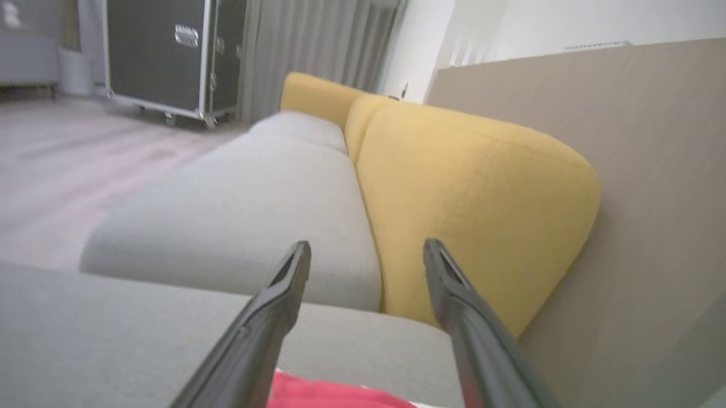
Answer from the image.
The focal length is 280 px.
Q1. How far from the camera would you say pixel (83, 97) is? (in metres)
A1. 2.328 metres

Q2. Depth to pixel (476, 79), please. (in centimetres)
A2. 110.0 centimetres

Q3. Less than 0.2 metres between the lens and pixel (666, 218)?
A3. no

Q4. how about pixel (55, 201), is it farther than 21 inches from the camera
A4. yes

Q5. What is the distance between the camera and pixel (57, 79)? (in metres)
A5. 2.054 metres

